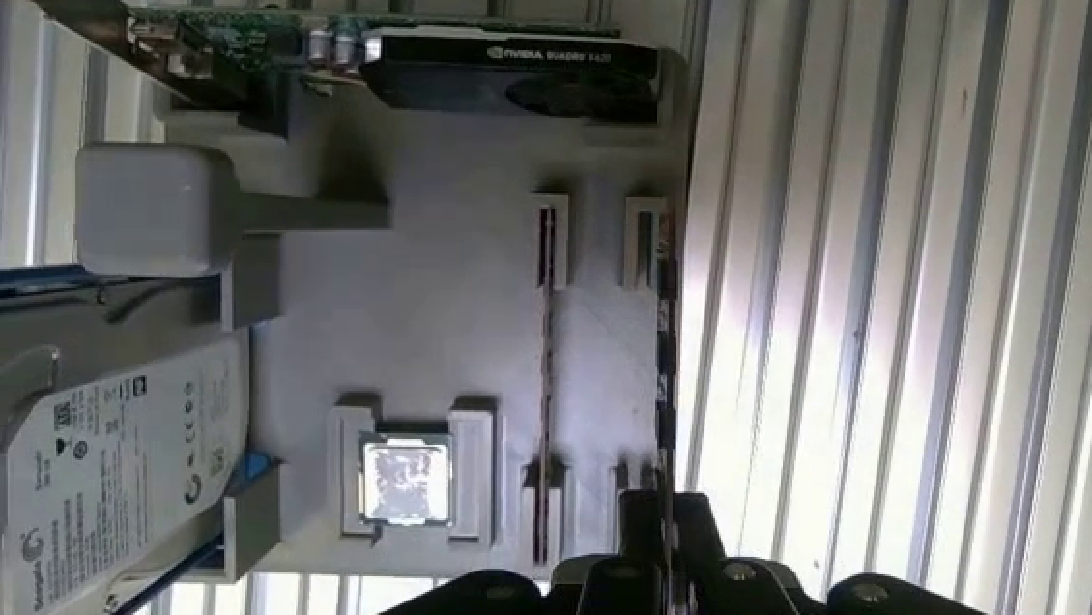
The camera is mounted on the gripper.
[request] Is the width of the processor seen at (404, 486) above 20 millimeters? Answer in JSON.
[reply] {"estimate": true}
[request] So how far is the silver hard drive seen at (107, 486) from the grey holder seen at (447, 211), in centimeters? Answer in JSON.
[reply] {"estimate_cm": 14.3}
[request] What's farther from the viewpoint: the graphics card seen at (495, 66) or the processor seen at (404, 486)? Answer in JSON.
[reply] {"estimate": "processor"}
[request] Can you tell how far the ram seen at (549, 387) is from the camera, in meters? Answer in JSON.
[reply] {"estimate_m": 0.305}
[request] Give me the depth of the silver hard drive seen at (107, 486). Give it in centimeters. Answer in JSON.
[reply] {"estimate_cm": 22.1}
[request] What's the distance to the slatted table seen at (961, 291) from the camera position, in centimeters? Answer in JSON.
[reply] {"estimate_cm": 31.0}
